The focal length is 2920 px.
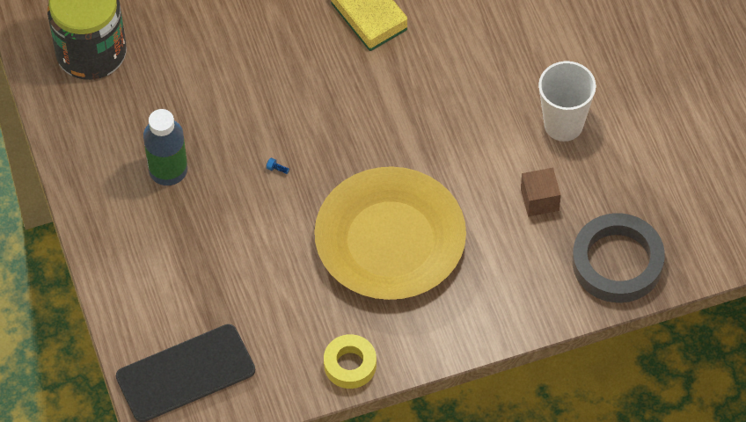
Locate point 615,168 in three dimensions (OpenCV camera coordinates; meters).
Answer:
(0.298, -0.052, 3.586)

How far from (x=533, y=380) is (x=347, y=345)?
80.5 centimetres

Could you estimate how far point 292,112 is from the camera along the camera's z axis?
3.63 metres

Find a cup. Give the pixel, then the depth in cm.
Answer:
(566,98), 360.9 cm

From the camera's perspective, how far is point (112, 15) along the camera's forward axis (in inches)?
140.50

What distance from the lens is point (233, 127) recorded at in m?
3.62

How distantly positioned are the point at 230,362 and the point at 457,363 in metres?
0.27

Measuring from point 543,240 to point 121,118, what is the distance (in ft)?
1.80

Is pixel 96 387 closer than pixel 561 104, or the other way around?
pixel 561 104

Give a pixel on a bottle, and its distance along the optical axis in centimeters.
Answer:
(164, 149), 350.7 centimeters

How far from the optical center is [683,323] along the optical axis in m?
4.25

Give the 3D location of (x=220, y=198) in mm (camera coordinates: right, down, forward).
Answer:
(-187, -16, 3571)

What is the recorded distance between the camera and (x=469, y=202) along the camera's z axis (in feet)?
11.70

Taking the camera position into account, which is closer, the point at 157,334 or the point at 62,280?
the point at 157,334

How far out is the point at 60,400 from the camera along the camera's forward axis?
419.8 cm

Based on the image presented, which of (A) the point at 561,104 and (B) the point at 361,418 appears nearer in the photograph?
(A) the point at 561,104

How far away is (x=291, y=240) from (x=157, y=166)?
18.7cm

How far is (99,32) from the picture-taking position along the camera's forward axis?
3.57m

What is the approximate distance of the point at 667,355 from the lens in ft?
13.86
